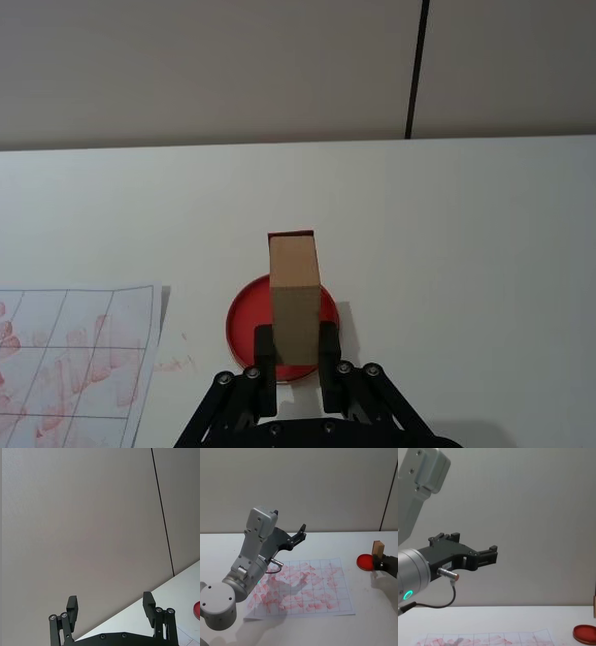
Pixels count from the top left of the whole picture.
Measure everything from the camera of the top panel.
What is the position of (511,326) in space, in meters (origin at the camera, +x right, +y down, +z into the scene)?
(0.129, 0.062, 0.245)

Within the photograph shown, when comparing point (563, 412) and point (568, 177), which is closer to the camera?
point (563, 412)

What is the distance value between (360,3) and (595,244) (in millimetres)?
224

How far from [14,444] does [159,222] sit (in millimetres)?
166

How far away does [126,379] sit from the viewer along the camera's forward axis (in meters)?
0.249

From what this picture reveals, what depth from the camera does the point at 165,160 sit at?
1.149 ft

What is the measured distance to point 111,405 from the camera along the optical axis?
0.240 meters

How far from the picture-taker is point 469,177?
1.012 ft

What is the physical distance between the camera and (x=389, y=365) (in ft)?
0.784

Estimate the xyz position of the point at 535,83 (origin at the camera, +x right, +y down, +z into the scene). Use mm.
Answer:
(176, -104, 304)

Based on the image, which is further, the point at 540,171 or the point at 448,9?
the point at 540,171

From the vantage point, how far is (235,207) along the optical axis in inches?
12.35

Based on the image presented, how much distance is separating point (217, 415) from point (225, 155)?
252 mm

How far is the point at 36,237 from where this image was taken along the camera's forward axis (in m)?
0.312

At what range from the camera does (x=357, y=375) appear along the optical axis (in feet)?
0.484

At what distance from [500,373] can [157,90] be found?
1.040ft

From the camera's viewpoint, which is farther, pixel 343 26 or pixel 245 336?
pixel 343 26

